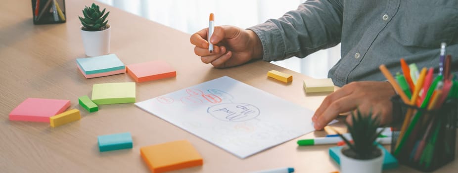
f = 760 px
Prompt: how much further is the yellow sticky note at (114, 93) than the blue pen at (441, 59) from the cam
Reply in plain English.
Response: 11 in, approximately.

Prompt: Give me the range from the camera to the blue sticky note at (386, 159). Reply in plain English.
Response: I'd estimate 41 in.

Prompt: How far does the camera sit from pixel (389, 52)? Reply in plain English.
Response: 55 in from the camera.

